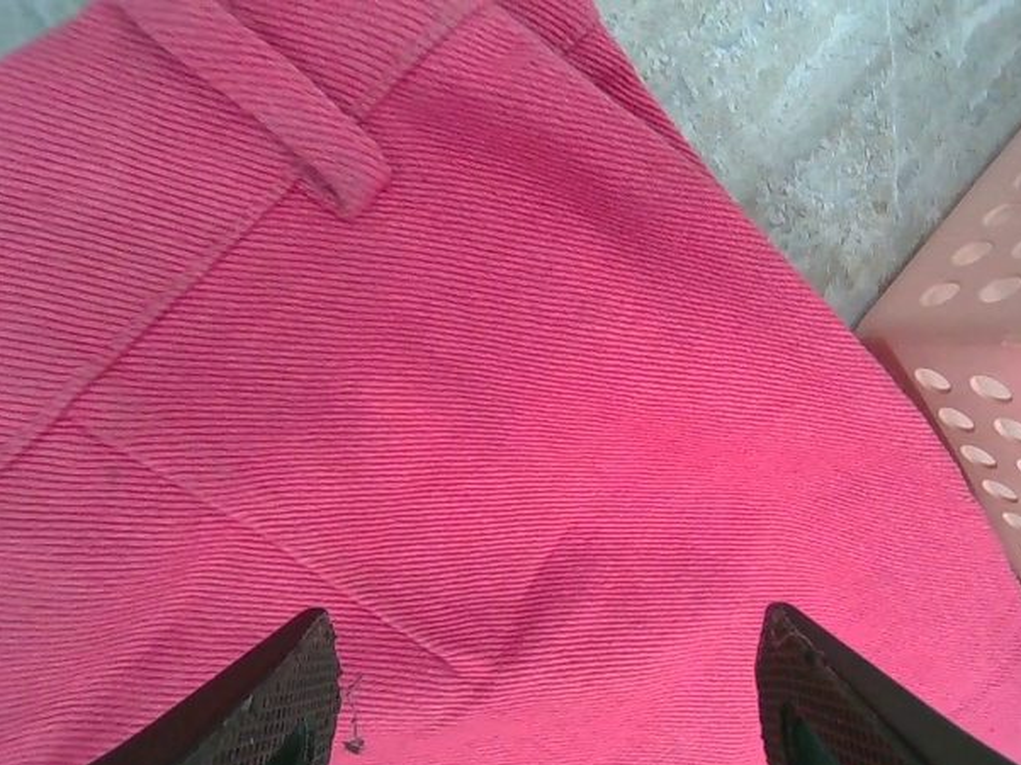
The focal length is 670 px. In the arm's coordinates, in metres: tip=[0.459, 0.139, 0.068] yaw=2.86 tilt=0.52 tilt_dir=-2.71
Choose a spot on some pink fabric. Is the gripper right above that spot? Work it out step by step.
Pink fabric: at (393, 330)
Going straight down, the gripper lands at: (444, 532)
Error right in the image ≈ -0.009 m
Error up in the image ≈ 0.044 m
Image right, in the arm's axes = (cos(yaw), sin(yaw)) = (cos(2.86), sin(2.86)) = (-0.961, 0.278)
Image up, in the arm's axes = (-sin(yaw), cos(yaw)) = (-0.278, -0.961)
Move = error right × image right + error up × image up = -0.009 × (-0.961, 0.278) + 0.044 × (-0.278, -0.961) = (-0.004, -0.045) m
Target = tip + move = (0.459, 0.139) + (-0.004, -0.045) = (0.455, 0.094) m
Length of the move = √((-0.004)² + (-0.045)²) = 0.045 m
Lined up (within 0.02 m)? 0.045 ≥ 0.02, so no
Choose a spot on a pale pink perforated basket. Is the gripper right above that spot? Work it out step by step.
Pale pink perforated basket: at (977, 323)
Going straight down, the gripper lands at: (444, 532)
Error right in the image ≈ 0.116 m
Error up in the image ≈ 0.044 m
Image right, in the arm's axes = (cos(yaw), sin(yaw)) = (cos(2.86), sin(2.86)) = (-0.961, 0.278)
Image up, in the arm's axes = (-sin(yaw), cos(yaw)) = (-0.278, -0.961)
Move = error right × image right + error up × image up = 0.116 × (-0.961, 0.278) + 0.044 × (-0.278, -0.961) = (-0.124, -0.010) m
Target = tip + move = (0.459, 0.139) + (-0.124, -0.010) = (0.335, 0.129) m
Length of the move = √((-0.124)² + (-0.010)²) = 0.124 m
Lined up (within 0.02 m)? 0.124 ≥ 0.02, so no
